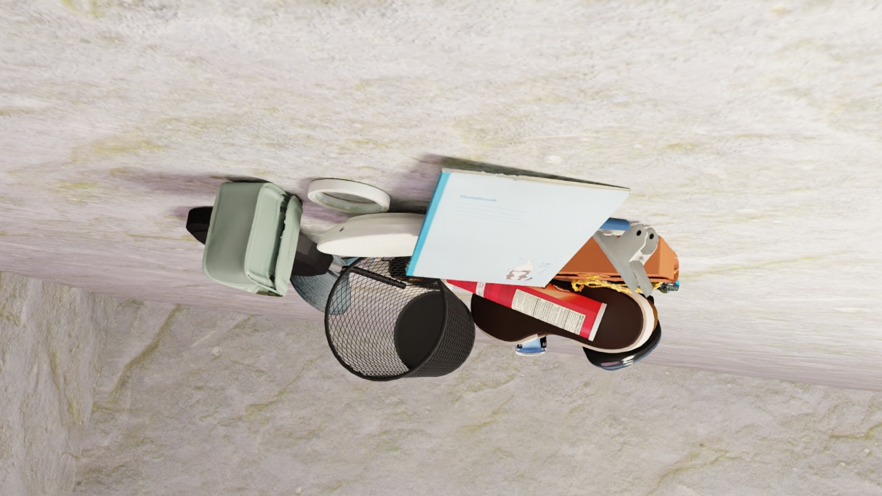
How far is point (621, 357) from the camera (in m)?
0.946
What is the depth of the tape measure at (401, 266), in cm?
104.3
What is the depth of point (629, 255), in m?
0.674
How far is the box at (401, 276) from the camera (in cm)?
117.6
